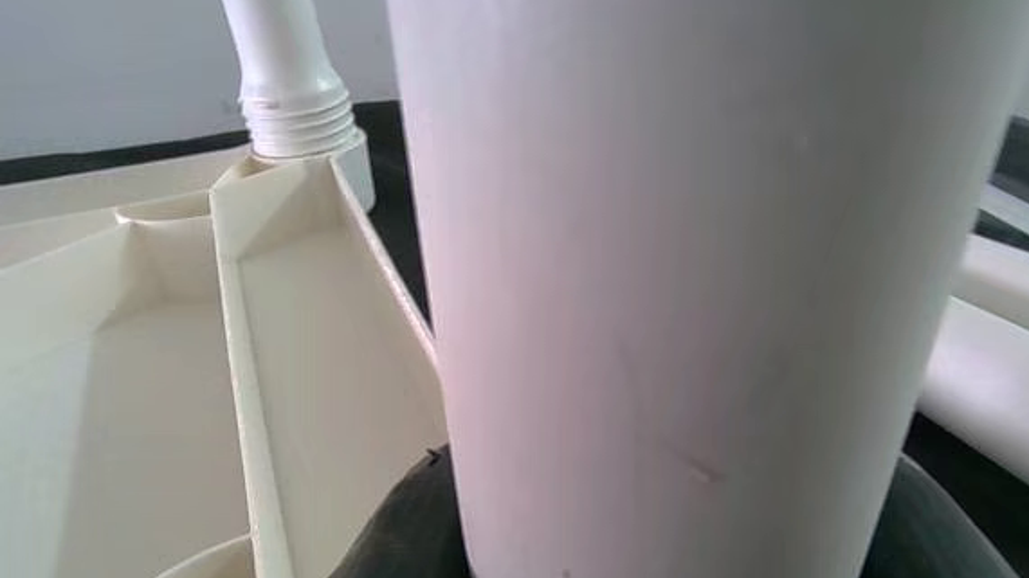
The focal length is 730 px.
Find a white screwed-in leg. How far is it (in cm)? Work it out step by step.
Pixel: (294, 98)
Edge pixels: (241, 99), (337, 74)
Apparent size = sqrt((337 - 241)**2 + (99 - 74)**2) = 99 px
Real size ~ 4.4 cm
Depth = focal length * real size / apparent size = 730 * 4.4 / 99 = 32.4 cm
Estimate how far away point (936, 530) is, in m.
0.064
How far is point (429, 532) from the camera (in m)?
0.067
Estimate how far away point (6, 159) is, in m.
0.466
